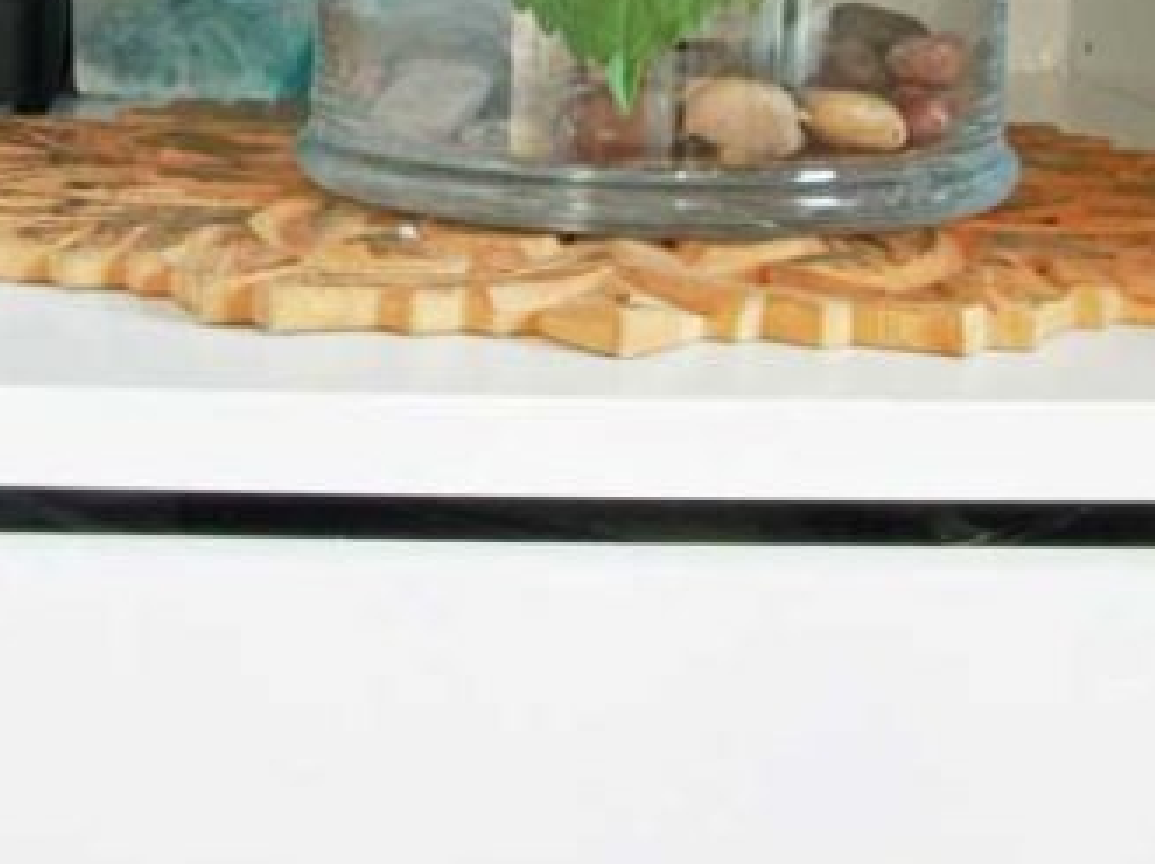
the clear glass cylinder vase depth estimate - 80 centimeters
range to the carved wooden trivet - 74 centimeters
